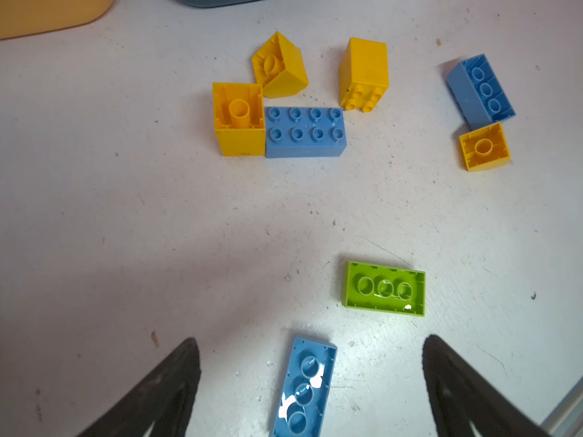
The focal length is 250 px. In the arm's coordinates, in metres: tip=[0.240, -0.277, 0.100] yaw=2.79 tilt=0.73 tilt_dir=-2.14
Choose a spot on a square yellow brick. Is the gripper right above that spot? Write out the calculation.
Square yellow brick: pixel (239, 118)
Going straight down, the gripper lands at: (282, 319)
Error right in the image: about -0.036 m
Error up in the image: about 0.122 m
Image right, in the arm's axes = (cos(yaw), sin(yaw)) = (cos(2.79), sin(2.79)) = (-0.939, 0.344)
Image up, in the arm's axes = (-sin(yaw), cos(yaw)) = (-0.344, -0.939)
Move = error right * image right + error up * image up = -0.036 * (-0.939, 0.344) + 0.122 * (-0.344, -0.939) = (-0.008, -0.127) m
Goal = tip + move = (0.240, -0.277) + (-0.008, -0.127) = (0.232, -0.404) m
Distance to move = sqrt((-0.008)^2 + (-0.127)^2) = 0.127 m
Lined up (within 0.02 m)? 0.127 >= 0.02, so no
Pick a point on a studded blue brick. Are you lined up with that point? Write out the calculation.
Studded blue brick: pixel (304, 133)
Going straight down, the gripper lands at: (282, 319)
Error right in the image: about 0.011 m
Error up in the image: about 0.130 m
Image right, in the arm's axes = (cos(yaw), sin(yaw)) = (cos(2.79), sin(2.79)) = (-0.939, 0.344)
Image up, in the arm's axes = (-sin(yaw), cos(yaw)) = (-0.344, -0.939)
Move = error right * image right + error up * image up = 0.011 * (-0.939, 0.344) + 0.130 * (-0.344, -0.939) = (-0.055, -0.118) m
Goal = tip + move = (0.240, -0.277) + (-0.055, -0.118) = (0.185, -0.395) m
Distance to move = sqrt((-0.055)^2 + (-0.118)^2) = 0.130 m
Lined up (within 0.02 m)? 0.130 >= 0.02, so no
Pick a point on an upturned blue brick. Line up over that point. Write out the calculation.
Upturned blue brick: pixel (306, 386)
Going straight down, the gripper lands at: (282, 319)
Error right in the image: about 0.017 m
Error up in the image: about -0.040 m
Image right, in the arm's axes = (cos(yaw), sin(yaw)) = (cos(2.79), sin(2.79)) = (-0.939, 0.344)
Image up, in the arm's axes = (-sin(yaw), cos(yaw)) = (-0.344, -0.939)
Move = error right * image right + error up * image up = 0.017 * (-0.939, 0.344) + (-0.040) * (-0.344, -0.939) = (-0.002, 0.043) m
Goal = tip + move = (0.240, -0.277) + (-0.002, 0.043) = (0.238, -0.234) m
Distance to move = sqrt((-0.002)^2 + 0.043^2) = 0.043 m
Lined up before moving (within 0.02 m)? 0.043 >= 0.02, so no
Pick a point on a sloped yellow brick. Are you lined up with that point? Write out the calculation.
Sloped yellow brick: pixel (280, 66)
Going straight down, the gripper lands at: (282, 319)
Error right in the image: about -0.009 m
Error up in the image: about 0.180 m
Image right, in the arm's axes = (cos(yaw), sin(yaw)) = (cos(2.79), sin(2.79)) = (-0.939, 0.344)
Image up, in the arm's axes = (-sin(yaw), cos(yaw)) = (-0.344, -0.939)
Move = error right * image right + error up * image up = -0.009 * (-0.939, 0.344) + 0.180 * (-0.344, -0.939) = (-0.053, -0.172) m
Goal = tip + move = (0.240, -0.277) + (-0.053, -0.172) = (0.187, -0.449) m
Distance to move = sqrt((-0.053)^2 + (-0.172)^2) = 0.180 m
Lined up (within 0.02 m)? 0.180 >= 0.02, so no
